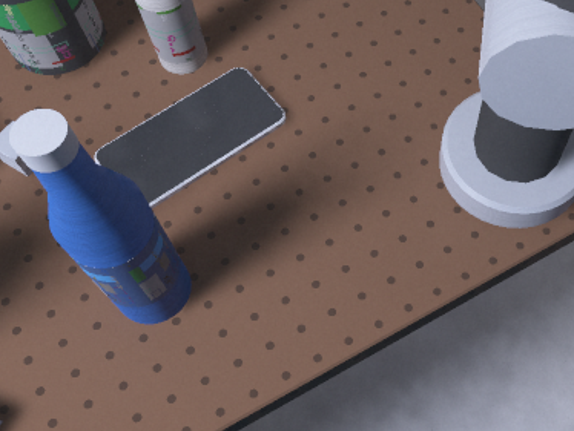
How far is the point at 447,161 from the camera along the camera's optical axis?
60.9 cm

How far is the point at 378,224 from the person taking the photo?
0.626 m

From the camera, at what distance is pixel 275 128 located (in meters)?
0.675

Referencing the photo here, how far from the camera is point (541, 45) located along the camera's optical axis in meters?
0.420

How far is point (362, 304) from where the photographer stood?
1.954 ft

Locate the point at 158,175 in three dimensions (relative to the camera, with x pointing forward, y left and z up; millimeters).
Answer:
(659, 108, 34)

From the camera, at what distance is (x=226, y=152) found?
66.3 centimetres

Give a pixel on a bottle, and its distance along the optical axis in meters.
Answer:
(164,2), 0.633 meters

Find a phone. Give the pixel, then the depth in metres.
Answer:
(194, 135), 0.674 metres

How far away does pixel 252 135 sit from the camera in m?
0.669

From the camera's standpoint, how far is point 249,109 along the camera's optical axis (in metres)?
0.682
